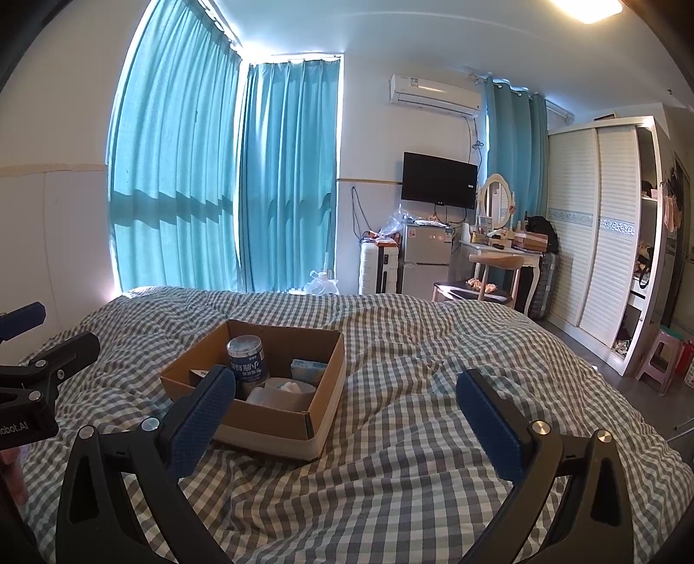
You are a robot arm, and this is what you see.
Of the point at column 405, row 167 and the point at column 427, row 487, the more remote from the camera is the point at column 405, row 167.
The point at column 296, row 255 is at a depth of 2.50 m.
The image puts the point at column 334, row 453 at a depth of 0.30 m.
